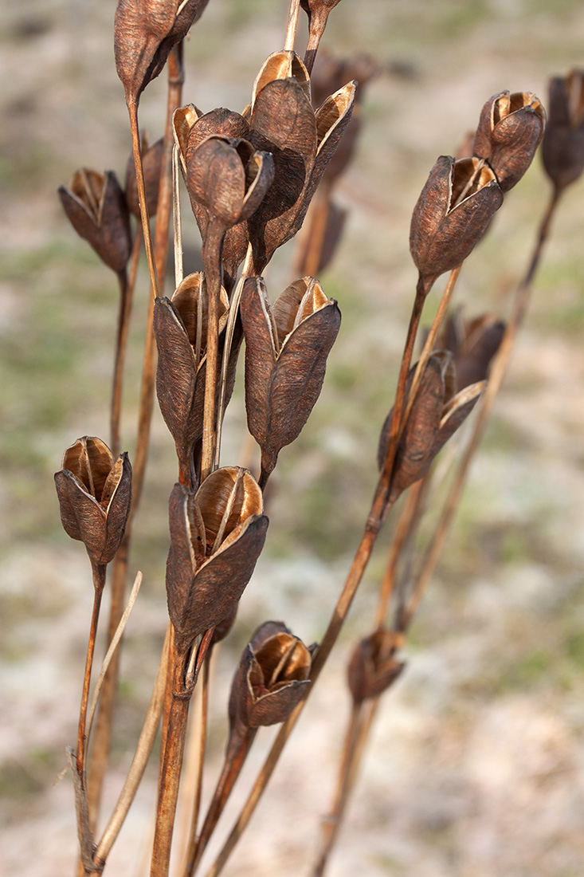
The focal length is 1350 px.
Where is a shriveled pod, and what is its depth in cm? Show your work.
Pixel: (285, 359)
Opposite edges: (262, 485), (295, 281)
Span in the image = sqrt((295 - 262)**2 + (485 - 281)**2) = 207 px
Real span ~ 4.6 cm
Distance = focal length * real span / span in the image = 1350 * 4.6 / 207 = 30.0 cm
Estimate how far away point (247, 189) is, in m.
0.282
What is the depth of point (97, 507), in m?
0.312
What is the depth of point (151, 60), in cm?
31.7
